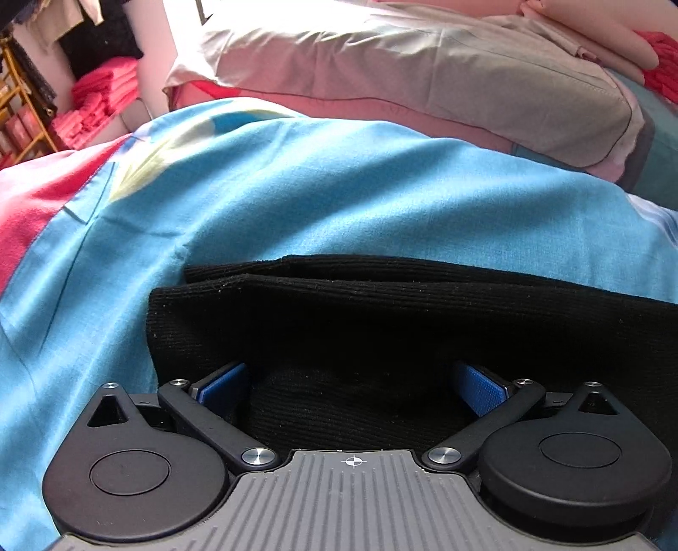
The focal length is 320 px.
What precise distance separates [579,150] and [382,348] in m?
0.70

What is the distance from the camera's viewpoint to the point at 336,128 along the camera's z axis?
0.799 ft

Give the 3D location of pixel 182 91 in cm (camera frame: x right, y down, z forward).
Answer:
(-42.3, -48.7, 59.7)

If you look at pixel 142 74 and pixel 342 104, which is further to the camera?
pixel 142 74

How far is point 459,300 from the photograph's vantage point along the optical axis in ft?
0.39

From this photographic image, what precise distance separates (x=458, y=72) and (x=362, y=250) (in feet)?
1.75

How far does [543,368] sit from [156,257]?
0.24 metres

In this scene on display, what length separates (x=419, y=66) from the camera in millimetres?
492

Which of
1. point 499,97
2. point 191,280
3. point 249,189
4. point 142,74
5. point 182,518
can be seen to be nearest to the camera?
point 182,518

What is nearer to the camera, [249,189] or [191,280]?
[191,280]

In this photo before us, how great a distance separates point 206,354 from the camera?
0.427ft

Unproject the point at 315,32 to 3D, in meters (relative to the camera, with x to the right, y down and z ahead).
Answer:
(-0.073, -0.526, 0.496)

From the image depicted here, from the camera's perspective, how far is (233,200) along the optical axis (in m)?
0.19

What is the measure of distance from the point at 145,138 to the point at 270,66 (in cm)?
41.7

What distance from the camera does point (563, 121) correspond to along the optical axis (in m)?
0.48

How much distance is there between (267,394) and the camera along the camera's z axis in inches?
4.99

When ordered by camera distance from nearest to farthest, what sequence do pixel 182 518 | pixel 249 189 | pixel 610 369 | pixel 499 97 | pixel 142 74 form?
pixel 182 518 < pixel 610 369 < pixel 249 189 < pixel 499 97 < pixel 142 74

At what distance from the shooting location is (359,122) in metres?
0.25

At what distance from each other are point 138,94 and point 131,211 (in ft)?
5.99

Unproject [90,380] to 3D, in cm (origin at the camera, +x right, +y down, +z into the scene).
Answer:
(-15.9, 5.8, 13.7)

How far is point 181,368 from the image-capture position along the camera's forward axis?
13.1 cm

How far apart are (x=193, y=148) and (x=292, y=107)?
464mm

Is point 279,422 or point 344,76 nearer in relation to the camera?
point 279,422
